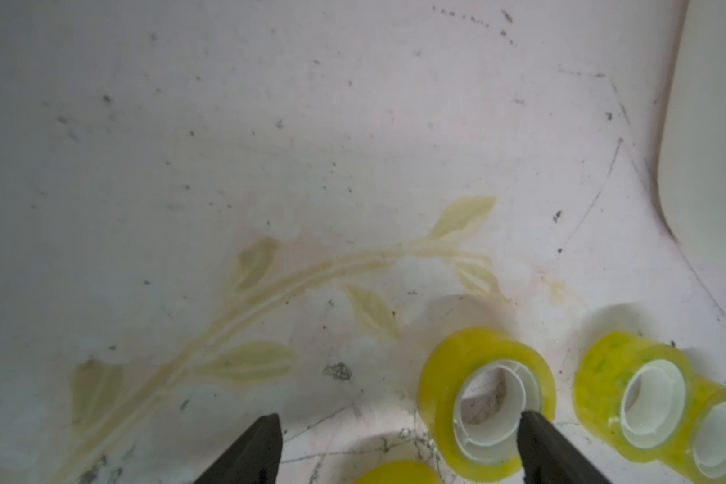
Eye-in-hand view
Calculate the gripper-frame translation, excluding approach, that aligns the gripper with the yellow roll seen at (478, 450).
1.1 in right, 0.8 in down
What advance is still needed to bring the fingertips level with the yellow roll seen at (478, 450)?
0.3 in
